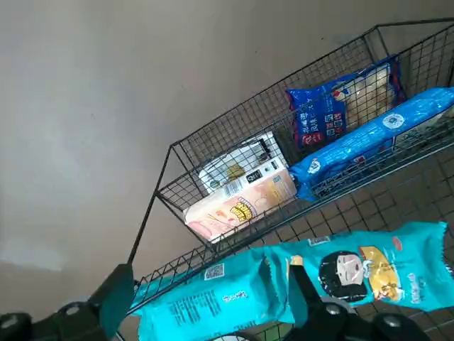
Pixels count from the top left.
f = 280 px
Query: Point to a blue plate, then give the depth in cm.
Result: Not in frame.
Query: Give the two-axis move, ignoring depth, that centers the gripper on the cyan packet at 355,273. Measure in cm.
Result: 8.8 right, then 1.1 down
